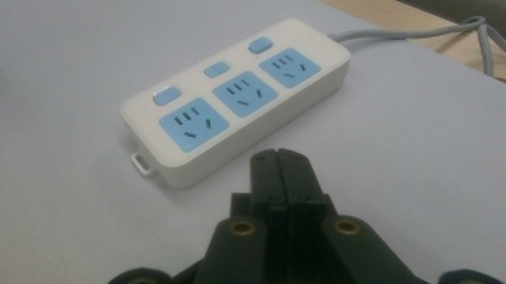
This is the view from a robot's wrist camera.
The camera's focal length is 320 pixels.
[request] Could you estimate how far the power strip near (234, 114) is from the camera? Round it.
[reply] About 8 in.
[request] Determine the length of the power strip near (234, 114). Round it.
[reply] It's about 7 in long.
